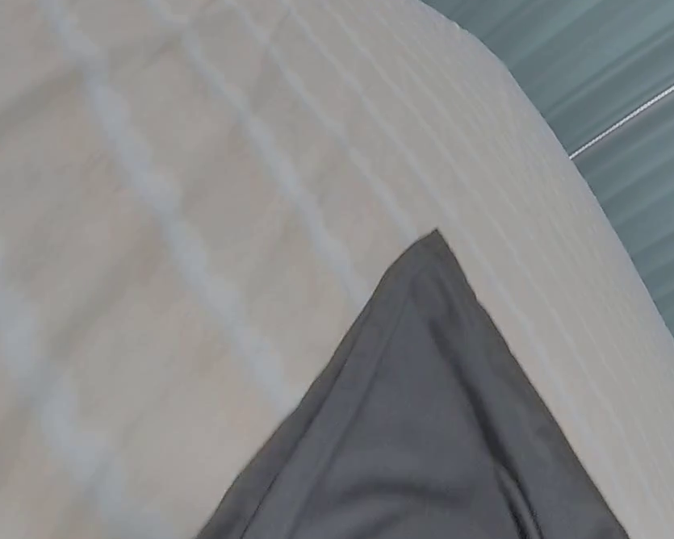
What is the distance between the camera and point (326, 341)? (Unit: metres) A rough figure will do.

0.19 metres

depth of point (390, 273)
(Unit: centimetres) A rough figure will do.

25 centimetres

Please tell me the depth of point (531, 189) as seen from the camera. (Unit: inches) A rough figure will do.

23 inches

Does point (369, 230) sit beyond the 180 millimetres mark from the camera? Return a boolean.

true

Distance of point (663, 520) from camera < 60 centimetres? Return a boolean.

true

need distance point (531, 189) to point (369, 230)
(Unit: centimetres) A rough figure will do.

42 centimetres

